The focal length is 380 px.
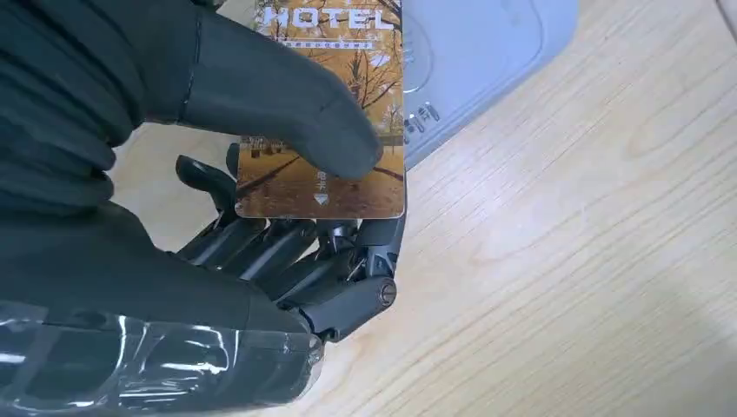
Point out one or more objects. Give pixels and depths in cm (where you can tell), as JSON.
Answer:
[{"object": "card", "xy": [375, 96]}, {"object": "sensor", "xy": [487, 61], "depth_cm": 14.5}]

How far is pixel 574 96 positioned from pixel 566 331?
13.6 cm

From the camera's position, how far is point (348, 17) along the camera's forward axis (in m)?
0.12

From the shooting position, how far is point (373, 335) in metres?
0.21

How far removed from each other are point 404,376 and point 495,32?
7.43 inches

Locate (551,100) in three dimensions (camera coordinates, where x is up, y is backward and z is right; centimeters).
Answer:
(5.1, -17.2, 8.4)

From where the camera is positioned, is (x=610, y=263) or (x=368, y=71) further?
(x=610, y=263)

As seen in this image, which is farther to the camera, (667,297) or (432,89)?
(667,297)

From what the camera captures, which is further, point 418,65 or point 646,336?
point 646,336

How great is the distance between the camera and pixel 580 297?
0.704ft

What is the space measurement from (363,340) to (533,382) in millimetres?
114

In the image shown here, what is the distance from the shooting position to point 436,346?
8.59 inches

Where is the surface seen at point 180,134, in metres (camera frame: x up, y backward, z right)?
(0.036, -0.174, -0.088)

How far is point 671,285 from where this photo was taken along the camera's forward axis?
217mm

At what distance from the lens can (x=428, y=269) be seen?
0.652 ft

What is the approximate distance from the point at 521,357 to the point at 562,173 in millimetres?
116

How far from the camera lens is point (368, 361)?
0.716ft

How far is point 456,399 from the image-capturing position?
0.771 feet
